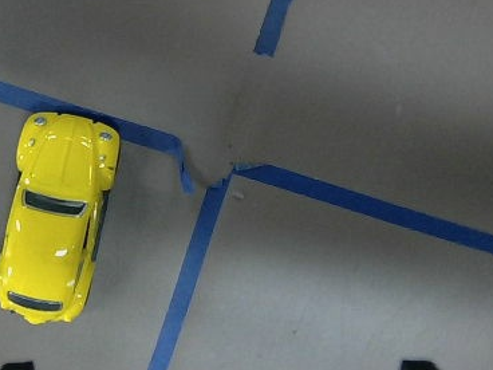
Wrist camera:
Question: How wide do my fingers need to spread to hold the car?
[1] 4.4 centimetres
[2] 18.2 centimetres
[3] 8.9 centimetres
Answer: [1]

Question: Estimate the physical length of the car from the picture.
[1] 10.6 centimetres
[2] 2.4 centimetres
[3] 4.0 centimetres
[4] 6.5 centimetres
Answer: [1]

